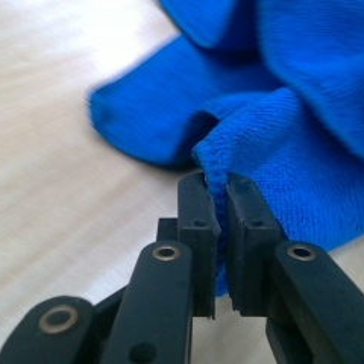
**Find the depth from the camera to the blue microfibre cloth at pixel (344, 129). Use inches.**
About 4.9 inches

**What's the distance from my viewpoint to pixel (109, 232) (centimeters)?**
About 13.0 centimeters

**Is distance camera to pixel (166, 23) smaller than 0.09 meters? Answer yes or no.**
No

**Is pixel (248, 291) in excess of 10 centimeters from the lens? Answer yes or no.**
No

